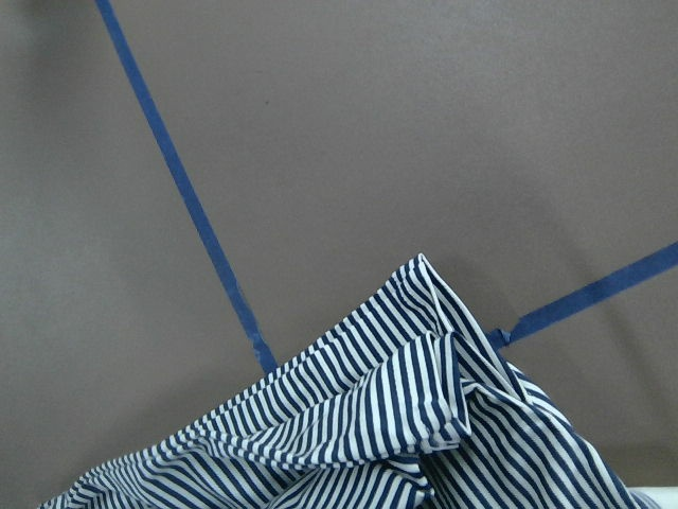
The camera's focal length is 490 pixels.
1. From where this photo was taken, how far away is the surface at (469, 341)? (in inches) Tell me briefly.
9.5 inches from the camera.
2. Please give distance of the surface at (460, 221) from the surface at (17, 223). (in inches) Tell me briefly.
Around 12.4 inches.
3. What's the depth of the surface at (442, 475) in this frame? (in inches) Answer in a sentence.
The surface at (442, 475) sits about 9.4 inches away.
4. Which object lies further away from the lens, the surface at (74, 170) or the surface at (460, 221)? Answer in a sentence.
That's the surface at (74, 170).
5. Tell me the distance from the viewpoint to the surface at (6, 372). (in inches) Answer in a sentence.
The surface at (6, 372) sits about 13.8 inches away.
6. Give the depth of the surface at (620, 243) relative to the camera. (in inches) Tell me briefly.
Roughly 9.4 inches.
